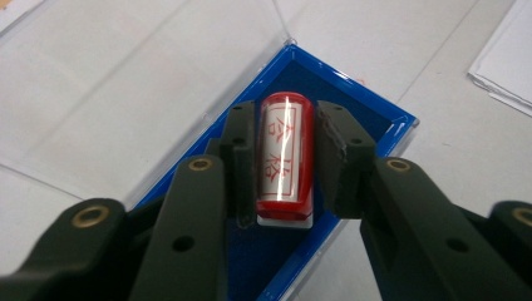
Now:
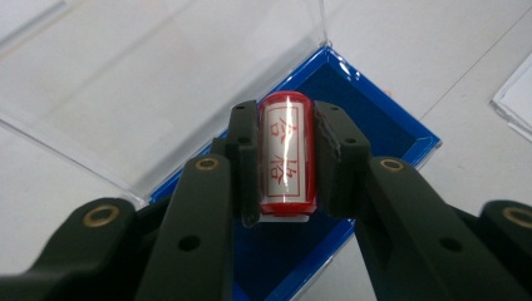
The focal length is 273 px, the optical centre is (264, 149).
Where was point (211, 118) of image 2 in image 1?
[188, 130]
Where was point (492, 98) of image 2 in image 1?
[468, 71]
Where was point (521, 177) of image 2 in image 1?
[511, 146]
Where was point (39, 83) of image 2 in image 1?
[25, 120]
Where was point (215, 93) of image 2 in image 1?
[190, 105]
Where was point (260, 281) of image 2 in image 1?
[246, 286]
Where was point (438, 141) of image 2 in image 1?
[414, 119]
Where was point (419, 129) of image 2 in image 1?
[395, 112]
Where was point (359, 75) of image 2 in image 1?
[329, 69]
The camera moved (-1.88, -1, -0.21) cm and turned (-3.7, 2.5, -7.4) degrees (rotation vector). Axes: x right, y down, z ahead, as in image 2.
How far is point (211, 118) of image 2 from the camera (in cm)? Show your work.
Same point in image 1: (188, 130)
Lens distortion: small
With the camera's turn undone = (188, 130) rotated by (3.7, -2.5, 7.4) degrees = (179, 101)
Parallax in x = 179 - 211 = -32 px
Pixels from centre = 179 - 264 = -85 px
Depth = (focal length * move right - pixels from centre * move ahead) / parallax = (273 * (-1.88) - (-85) * (-0.21)) / (-32) = (-513.24 - 17.85) / (-32) = -531.09 / (-32) = 16.6 cm
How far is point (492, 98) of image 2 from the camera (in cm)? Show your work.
Same point in image 1: (468, 71)
Lens distortion: small
With the camera's turn undone = (468, 71) rotated by (3.7, -2.5, 7.4) degrees = (463, 80)
Parallax in x = 463 - 492 = -29 px
Pixels from centre = 463 - 264 = 199 px
Depth = (focal length * move right - pixels from centre * move ahead) / parallax = (273 * (-1.88) - 199 * (-0.21)) / (-29) = (-513.24 - (-41.79)) / (-29) = -471.45 / (-29) = 16.3 cm
